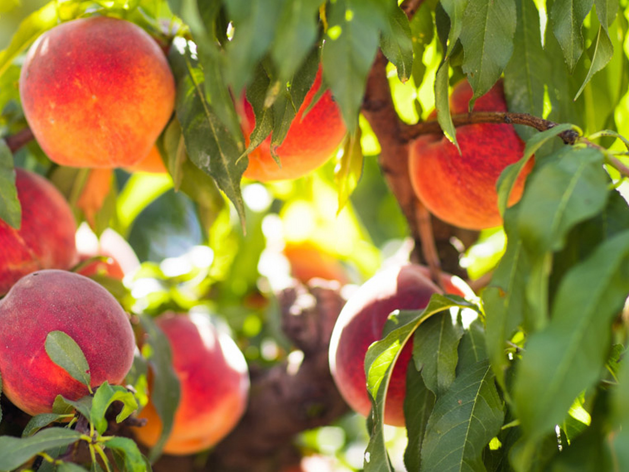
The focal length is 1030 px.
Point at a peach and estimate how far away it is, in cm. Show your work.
Position in the image: (371, 328)
Opposite edges: (348, 404), (411, 265)
Size in the image = sqrt((411 - 348)^2 + (404 - 265)^2) = 153 px
Actual size: about 7.8 cm
Distance from the camera = focal length * actual size / size in the image = 1030 * 7.8 / 153 = 52.5 cm
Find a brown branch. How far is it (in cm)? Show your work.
Position in the image: (489, 118)
Opposite edges: (404, 126), (598, 146)
Size in the image = sqrt((598 - 404)^2 + (146 - 126)^2) = 195 px
Actual size: about 9.2 cm
Distance from the camera = focal length * actual size / size in the image = 1030 * 9.2 / 195 = 48.6 cm
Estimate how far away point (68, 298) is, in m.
0.462
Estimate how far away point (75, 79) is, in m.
0.491
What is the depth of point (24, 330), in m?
0.453
